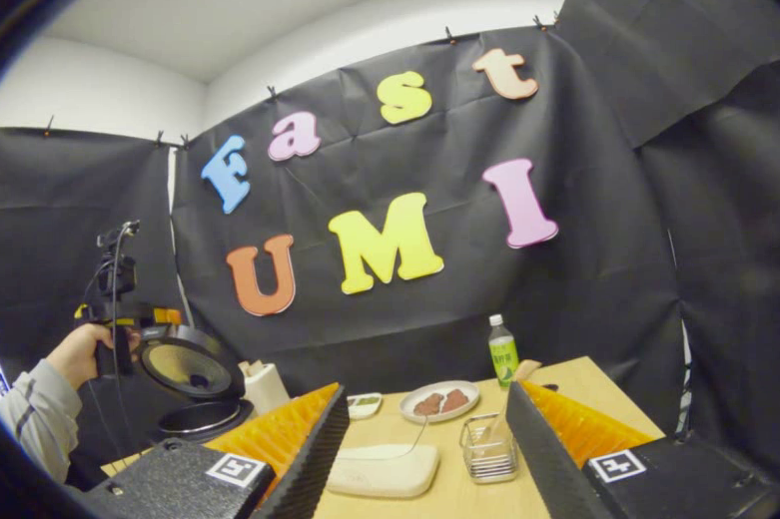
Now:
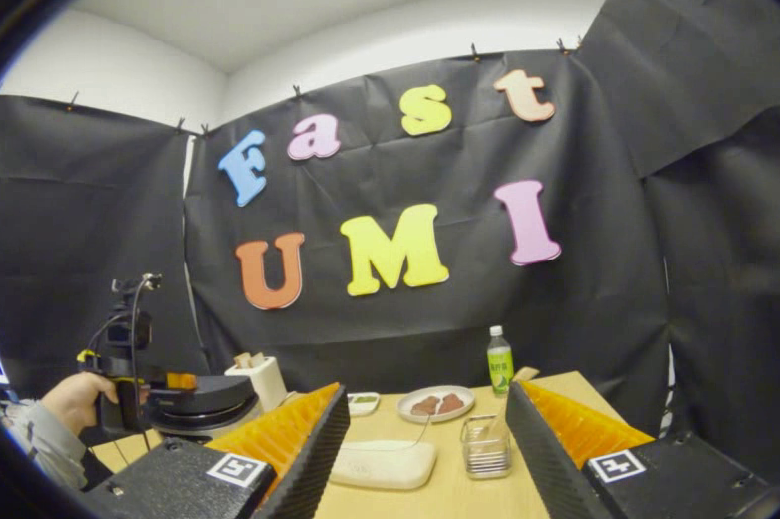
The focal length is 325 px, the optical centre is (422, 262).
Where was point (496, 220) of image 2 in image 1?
[488, 203]
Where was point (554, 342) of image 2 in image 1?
[561, 327]
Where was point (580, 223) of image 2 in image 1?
[576, 199]
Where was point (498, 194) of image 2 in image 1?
[487, 176]
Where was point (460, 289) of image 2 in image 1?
[457, 278]
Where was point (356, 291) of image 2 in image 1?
[350, 289]
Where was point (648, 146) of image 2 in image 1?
[638, 114]
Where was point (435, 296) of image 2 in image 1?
[432, 288]
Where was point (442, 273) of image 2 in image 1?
[437, 263]
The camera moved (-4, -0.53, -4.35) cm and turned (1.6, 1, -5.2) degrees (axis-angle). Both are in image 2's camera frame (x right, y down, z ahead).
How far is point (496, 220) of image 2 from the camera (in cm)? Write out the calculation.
Match in image 1: (488, 203)
Lens distortion: too large to triangulate
Estimated depth ≈ 103.6 cm
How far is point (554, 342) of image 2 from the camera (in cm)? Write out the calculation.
Match in image 1: (561, 327)
Lens distortion: too large to triangulate
Estimated depth ≈ 98.5 cm
